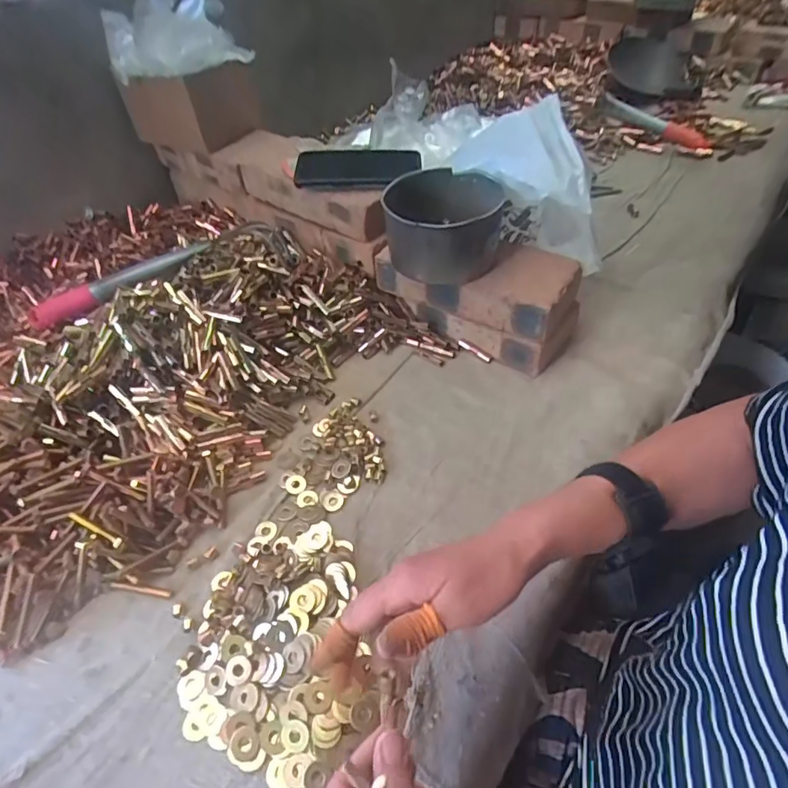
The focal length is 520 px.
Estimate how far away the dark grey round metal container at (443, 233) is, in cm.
61.4
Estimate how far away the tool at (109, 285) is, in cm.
64.9
